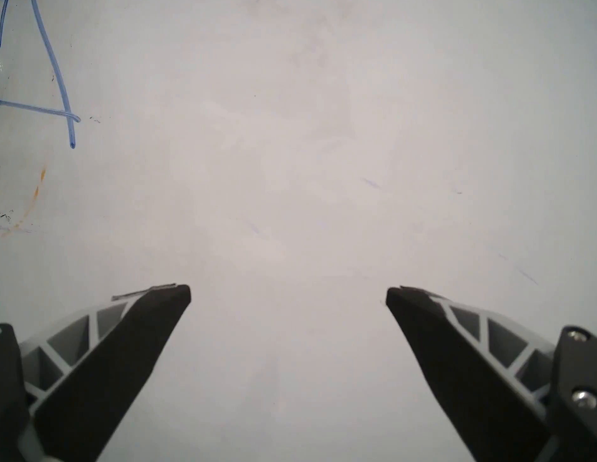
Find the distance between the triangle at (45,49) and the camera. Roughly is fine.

~19 centimetres

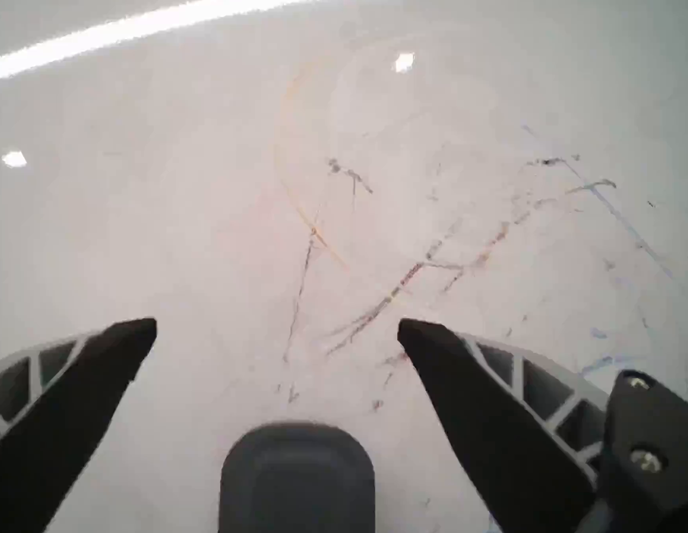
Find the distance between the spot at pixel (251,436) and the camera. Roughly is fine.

~15 centimetres

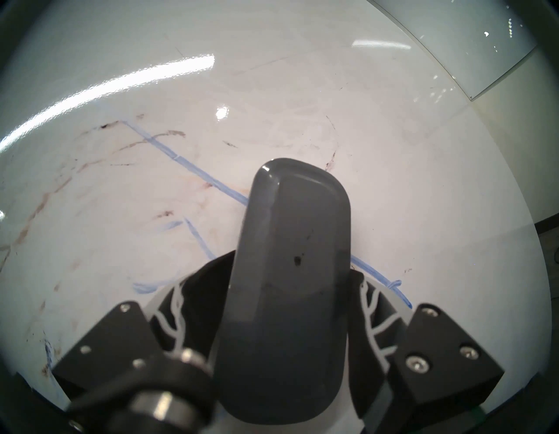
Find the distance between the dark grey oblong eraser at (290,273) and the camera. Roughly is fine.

~9 centimetres

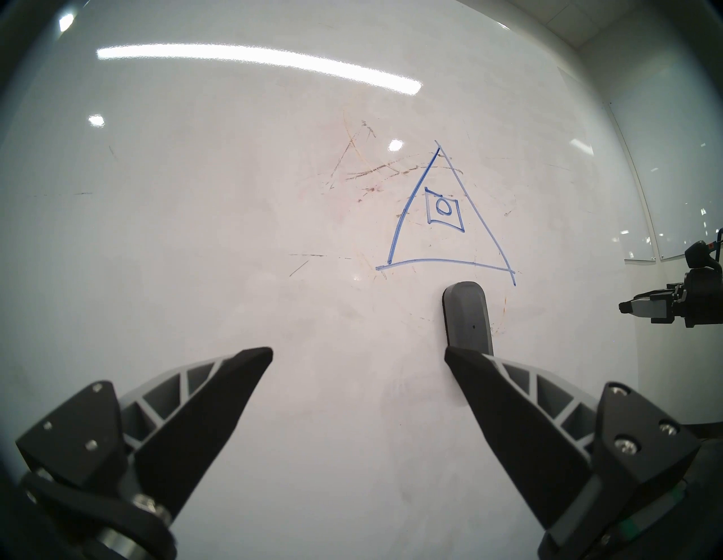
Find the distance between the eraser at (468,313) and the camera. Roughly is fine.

~33 centimetres

